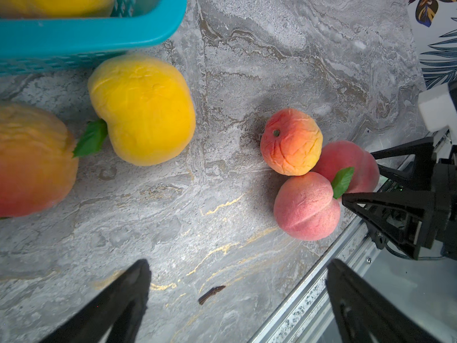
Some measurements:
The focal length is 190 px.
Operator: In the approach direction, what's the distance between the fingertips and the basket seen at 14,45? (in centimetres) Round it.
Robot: 3 cm
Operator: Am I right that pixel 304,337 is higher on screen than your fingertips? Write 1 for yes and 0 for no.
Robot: 0
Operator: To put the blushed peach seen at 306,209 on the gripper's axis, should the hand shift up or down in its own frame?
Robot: down
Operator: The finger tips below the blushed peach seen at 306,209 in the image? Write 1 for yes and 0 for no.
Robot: 1
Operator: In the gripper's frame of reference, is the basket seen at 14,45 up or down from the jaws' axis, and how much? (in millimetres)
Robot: up by 92 mm
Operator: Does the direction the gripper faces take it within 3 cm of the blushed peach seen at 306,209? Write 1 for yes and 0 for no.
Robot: 0
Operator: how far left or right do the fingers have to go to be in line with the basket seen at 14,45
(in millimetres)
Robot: left by 91 mm
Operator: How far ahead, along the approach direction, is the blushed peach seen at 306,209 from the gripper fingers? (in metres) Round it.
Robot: 0.10 m
